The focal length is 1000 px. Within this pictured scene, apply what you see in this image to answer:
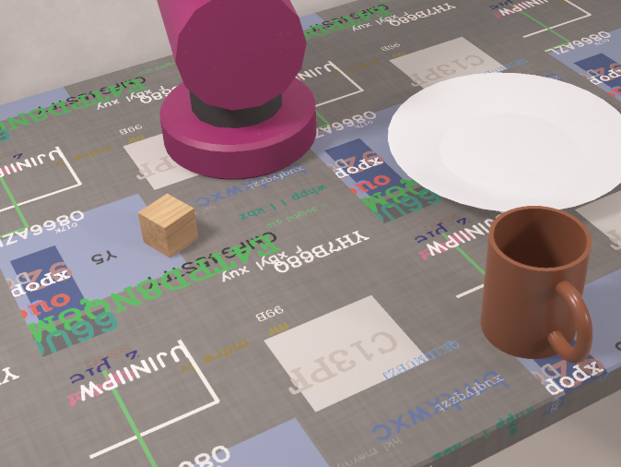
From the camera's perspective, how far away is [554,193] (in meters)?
0.785

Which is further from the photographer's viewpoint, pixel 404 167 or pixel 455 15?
pixel 455 15

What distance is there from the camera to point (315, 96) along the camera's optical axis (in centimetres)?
92.6

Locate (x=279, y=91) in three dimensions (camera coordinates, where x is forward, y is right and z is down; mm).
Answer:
(796, -25, -113)

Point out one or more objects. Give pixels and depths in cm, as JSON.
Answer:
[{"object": "plate", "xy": [511, 141], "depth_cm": 85.1}, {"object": "block", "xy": [168, 225], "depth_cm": 74.1}, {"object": "mug", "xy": [534, 294], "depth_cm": 62.7}]

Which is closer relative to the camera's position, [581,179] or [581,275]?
[581,275]

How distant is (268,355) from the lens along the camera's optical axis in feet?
2.219

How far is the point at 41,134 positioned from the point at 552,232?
471 mm

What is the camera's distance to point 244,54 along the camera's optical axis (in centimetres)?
76.8

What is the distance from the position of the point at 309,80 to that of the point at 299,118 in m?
0.123

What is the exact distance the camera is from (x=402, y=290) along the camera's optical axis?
72.0 cm

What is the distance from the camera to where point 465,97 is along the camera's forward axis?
0.893m

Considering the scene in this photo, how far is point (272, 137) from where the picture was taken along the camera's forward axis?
0.815 m

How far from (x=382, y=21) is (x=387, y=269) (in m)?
0.384

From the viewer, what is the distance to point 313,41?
1.005 m

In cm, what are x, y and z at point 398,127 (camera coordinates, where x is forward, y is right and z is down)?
(85.0, 7.5, -9.0)

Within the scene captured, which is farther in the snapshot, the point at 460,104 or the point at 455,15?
the point at 455,15

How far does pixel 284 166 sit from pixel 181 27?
0.152 m
